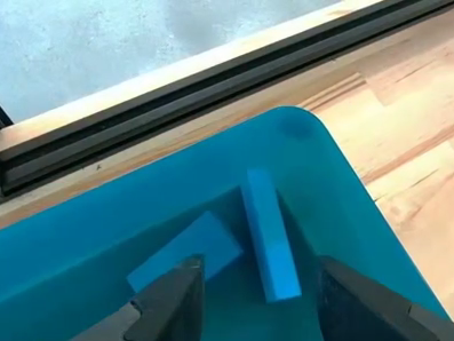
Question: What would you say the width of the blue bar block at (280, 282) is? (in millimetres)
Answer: about 20 millimetres

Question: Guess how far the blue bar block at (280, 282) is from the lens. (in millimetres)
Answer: about 207 millimetres

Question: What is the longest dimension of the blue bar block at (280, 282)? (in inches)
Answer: about 3.0 inches

